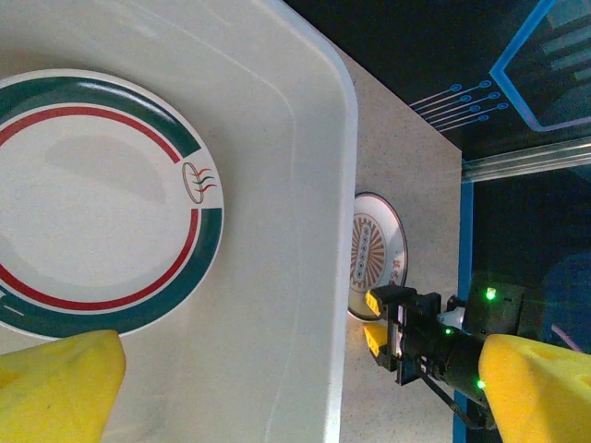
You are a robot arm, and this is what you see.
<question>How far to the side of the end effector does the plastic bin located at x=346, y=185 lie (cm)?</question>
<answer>2.9 cm right</answer>
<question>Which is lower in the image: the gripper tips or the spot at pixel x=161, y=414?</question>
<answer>The spot at pixel x=161, y=414</answer>
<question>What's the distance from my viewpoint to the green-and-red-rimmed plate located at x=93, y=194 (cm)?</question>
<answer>About 25.7 cm</answer>
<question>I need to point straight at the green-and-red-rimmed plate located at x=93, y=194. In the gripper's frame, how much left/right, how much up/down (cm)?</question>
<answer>14.9 cm left, then 2.7 cm down</answer>
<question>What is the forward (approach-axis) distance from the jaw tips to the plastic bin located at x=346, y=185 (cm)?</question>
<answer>About 15.1 cm</answer>
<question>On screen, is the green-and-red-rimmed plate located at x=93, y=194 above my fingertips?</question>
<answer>Yes</answer>
